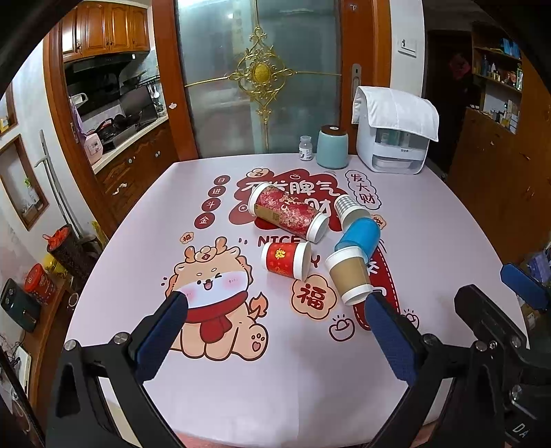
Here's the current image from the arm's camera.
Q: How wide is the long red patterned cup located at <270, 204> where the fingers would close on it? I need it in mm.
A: 71 millimeters.
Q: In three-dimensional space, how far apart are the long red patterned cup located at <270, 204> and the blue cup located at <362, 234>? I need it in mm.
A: 200 millimeters.
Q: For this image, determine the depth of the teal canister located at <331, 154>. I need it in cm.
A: 65.9 centimeters.
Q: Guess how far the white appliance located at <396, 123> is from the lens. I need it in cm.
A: 51.3 centimeters.
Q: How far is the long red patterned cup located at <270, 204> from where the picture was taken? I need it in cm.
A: 45.2 centimeters.
